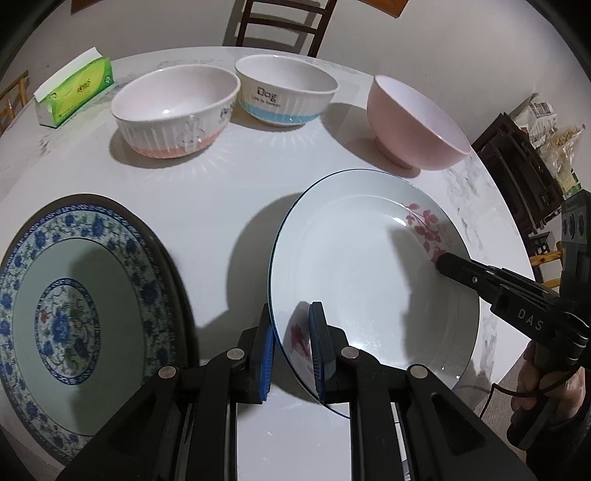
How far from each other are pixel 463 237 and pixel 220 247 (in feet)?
0.962

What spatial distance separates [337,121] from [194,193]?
0.701ft

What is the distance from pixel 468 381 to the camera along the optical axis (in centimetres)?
15.1

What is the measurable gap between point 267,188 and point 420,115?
0.272 meters

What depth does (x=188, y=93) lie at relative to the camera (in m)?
0.176

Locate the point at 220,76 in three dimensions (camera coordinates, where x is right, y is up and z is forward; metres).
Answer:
(-0.072, 0.169, 0.163)

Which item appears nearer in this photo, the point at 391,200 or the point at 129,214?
the point at 129,214

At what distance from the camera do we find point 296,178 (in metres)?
0.200

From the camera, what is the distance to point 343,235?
15.6cm

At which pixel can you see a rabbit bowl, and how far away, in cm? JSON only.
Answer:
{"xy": [173, 110], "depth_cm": 17.9}

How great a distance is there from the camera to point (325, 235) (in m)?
0.148

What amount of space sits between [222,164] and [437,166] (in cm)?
23.2

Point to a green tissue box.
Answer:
(74, 92)

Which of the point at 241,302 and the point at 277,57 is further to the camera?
the point at 277,57

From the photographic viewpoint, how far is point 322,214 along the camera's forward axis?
146 mm

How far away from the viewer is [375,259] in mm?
161

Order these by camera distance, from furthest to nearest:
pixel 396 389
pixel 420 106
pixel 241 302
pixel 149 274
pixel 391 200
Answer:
pixel 420 106, pixel 391 200, pixel 241 302, pixel 149 274, pixel 396 389

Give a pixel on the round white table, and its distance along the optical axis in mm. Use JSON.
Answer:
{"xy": [207, 192], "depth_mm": 170}

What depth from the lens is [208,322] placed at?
0.431 ft

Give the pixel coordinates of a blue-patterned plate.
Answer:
(70, 307)

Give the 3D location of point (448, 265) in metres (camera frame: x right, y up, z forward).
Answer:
(0.124, -0.011, 0.153)

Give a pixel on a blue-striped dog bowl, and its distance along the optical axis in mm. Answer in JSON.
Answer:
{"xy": [284, 92], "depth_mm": 166}

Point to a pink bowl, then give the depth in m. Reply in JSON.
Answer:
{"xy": [413, 122], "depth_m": 0.173}
